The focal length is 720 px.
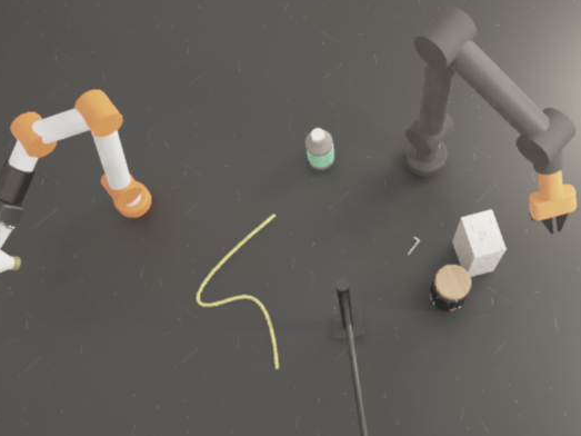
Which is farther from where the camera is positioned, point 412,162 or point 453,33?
point 412,162

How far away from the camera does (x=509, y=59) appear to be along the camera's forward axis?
1795 mm

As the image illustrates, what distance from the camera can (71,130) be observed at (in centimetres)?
142.4

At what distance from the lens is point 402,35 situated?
6.068ft

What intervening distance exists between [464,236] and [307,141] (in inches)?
16.73

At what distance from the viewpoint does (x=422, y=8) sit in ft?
6.14

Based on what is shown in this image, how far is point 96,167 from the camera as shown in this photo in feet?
5.93

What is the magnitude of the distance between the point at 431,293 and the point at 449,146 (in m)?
0.38

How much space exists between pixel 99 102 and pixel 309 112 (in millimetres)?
583

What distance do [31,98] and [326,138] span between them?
0.80 meters

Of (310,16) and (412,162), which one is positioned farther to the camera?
(310,16)

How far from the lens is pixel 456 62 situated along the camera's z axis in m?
1.25

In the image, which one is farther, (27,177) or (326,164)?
(326,164)

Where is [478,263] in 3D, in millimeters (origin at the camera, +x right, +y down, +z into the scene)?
(398, 96, 1515)

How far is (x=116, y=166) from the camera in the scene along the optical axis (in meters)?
1.55

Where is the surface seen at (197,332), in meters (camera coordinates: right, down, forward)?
(-0.209, 0.256, 1.643)

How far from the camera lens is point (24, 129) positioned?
4.769 ft
